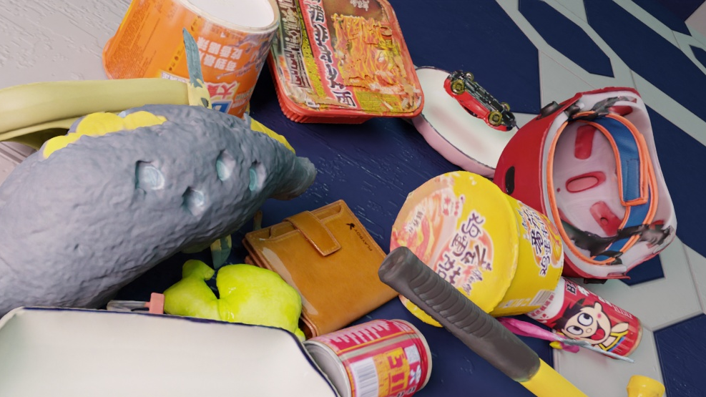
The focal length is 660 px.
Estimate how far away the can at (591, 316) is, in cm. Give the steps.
Edge pixels: (548, 298), (636, 346)
Real size ≈ 10.7 cm
Apparent size = √((636 - 548)² + (346 - 298)²) = 100 px
Depth = focal length × real size / apparent size = 660 × 10.7 / 100 = 70.6 cm
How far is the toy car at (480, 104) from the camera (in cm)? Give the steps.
Edge pixels: (448, 75), (512, 128)
Real size ≈ 10.7 cm
Apparent size = √((512 - 448)² + (128 - 75)²) = 83 px
Depth = focal length × real size / apparent size = 660 × 10.7 / 83 = 85.1 cm
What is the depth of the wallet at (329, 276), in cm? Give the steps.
Edge pixels: (291, 216), (352, 321)
Real size ≈ 10.6 cm
Apparent size = √((352 - 291)² + (321 - 216)²) = 121 px
Depth = focal length × real size / apparent size = 660 × 10.6 / 121 = 57.8 cm
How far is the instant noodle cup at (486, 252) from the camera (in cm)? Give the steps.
Edge pixels: (408, 194), (554, 289)
Real size ≈ 16.3 cm
Apparent size = √((554 - 408)² + (289 - 194)²) = 174 px
Depth = focal length × real size / apparent size = 660 × 16.3 / 174 = 61.8 cm
